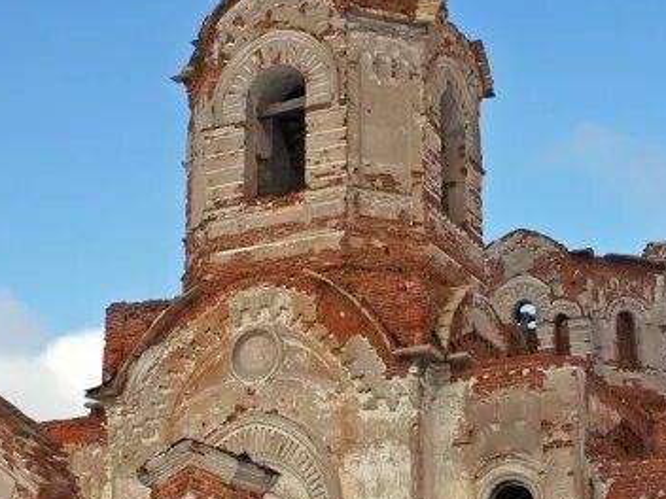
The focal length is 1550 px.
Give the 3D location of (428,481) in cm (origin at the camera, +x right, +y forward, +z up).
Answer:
(127, 2057, -309)

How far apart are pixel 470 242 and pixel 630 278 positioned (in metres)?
7.53

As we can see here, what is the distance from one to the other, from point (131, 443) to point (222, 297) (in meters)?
2.51

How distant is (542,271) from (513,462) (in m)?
10.8

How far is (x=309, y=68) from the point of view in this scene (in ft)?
76.7

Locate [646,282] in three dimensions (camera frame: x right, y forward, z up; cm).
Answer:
(619, 3049, -65)

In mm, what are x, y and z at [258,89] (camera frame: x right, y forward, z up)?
(-1164, 24163, 2493)

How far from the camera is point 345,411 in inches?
827

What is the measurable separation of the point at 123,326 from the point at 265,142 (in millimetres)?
3591

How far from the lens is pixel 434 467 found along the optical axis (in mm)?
20652

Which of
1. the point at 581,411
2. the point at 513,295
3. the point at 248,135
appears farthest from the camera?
the point at 513,295

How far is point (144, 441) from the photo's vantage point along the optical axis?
879 inches

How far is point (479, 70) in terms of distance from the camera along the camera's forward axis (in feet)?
82.6

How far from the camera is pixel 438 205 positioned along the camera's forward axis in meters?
23.2

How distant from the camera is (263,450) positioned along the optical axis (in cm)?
2135

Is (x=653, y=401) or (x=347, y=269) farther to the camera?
(x=653, y=401)

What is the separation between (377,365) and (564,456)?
2848 mm

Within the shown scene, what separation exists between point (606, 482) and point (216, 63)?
358 inches

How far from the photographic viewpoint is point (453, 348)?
21.3 m

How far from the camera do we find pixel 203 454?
14348 mm

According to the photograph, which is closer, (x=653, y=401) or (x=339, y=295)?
(x=339, y=295)

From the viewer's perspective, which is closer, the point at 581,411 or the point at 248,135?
the point at 581,411

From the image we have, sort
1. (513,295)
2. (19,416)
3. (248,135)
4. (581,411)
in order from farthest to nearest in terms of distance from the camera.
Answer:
(513,295), (248,135), (581,411), (19,416)
